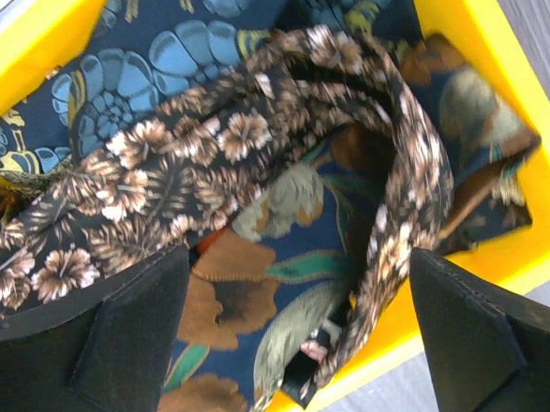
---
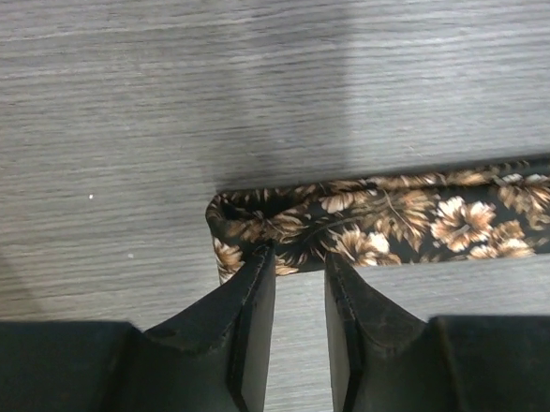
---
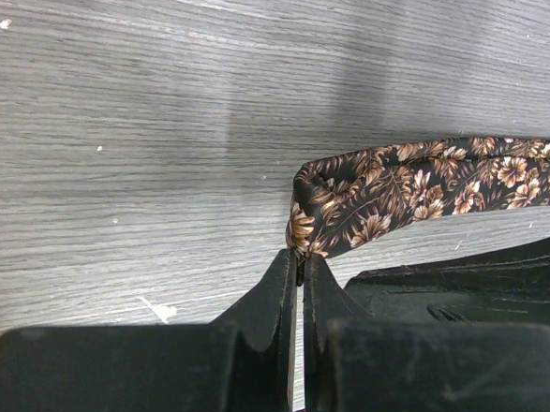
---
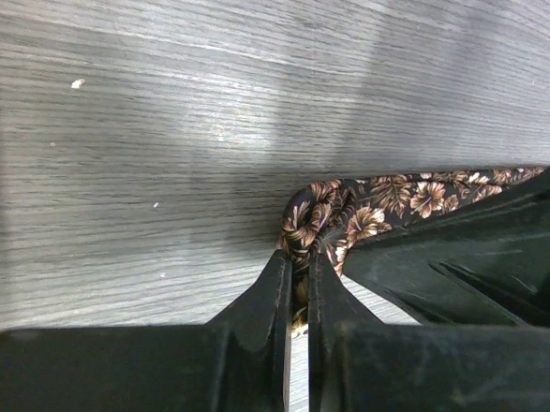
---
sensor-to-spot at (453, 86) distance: 19.4 cm
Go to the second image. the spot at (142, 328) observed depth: 19.4 cm
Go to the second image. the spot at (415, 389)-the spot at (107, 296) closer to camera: the spot at (415, 389)
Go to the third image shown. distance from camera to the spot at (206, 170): 17.3 cm
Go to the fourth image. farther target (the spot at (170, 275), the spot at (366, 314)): the spot at (170, 275)
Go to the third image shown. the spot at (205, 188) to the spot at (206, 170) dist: 0.8 cm
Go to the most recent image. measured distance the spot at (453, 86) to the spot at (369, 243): 9.7 cm
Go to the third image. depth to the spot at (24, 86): 13.6 cm
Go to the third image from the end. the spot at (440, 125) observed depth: 13.6 cm
